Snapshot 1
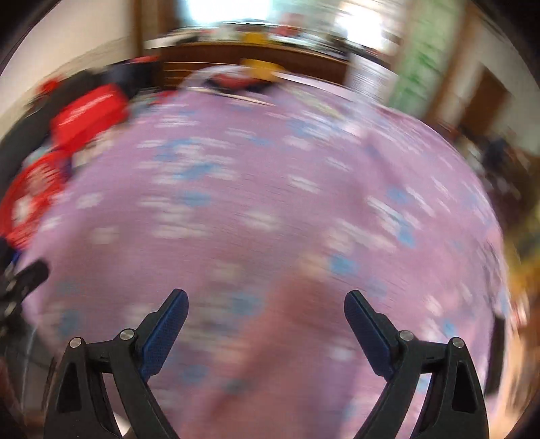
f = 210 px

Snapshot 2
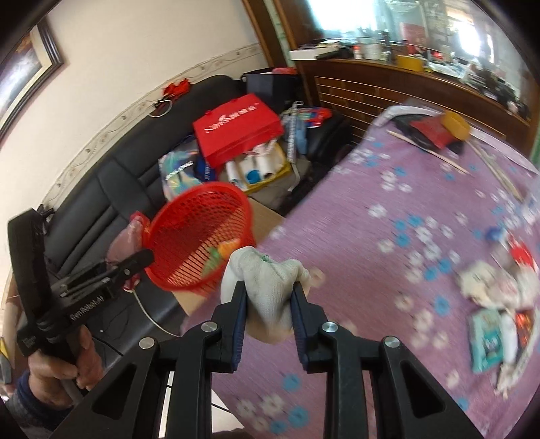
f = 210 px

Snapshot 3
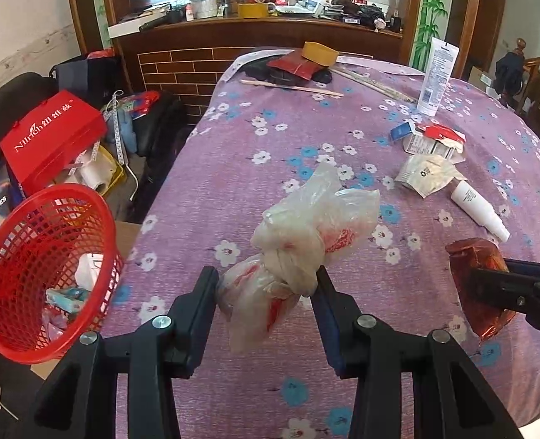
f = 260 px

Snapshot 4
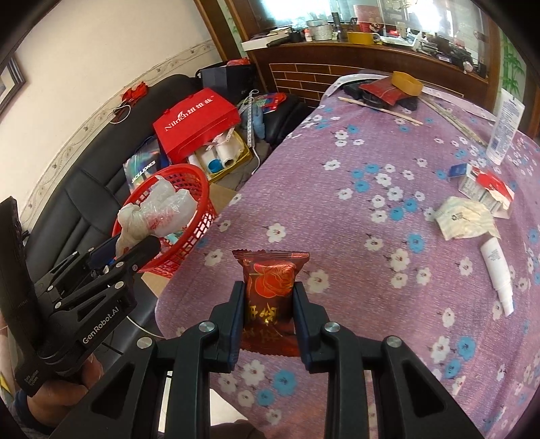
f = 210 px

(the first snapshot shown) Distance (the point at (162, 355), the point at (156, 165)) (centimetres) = 26
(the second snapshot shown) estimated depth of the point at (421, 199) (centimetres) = 26
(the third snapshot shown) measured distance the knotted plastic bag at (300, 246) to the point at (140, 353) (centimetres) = 7
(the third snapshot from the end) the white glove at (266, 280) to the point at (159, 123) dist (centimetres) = 114
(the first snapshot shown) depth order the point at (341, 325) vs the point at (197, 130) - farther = point at (197, 130)
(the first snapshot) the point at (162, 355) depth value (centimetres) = 7
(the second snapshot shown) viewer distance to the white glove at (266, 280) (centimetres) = 11
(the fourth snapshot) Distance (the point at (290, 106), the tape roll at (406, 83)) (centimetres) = 69
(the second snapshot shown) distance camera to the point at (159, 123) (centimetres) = 88
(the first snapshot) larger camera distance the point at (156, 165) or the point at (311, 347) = point at (156, 165)
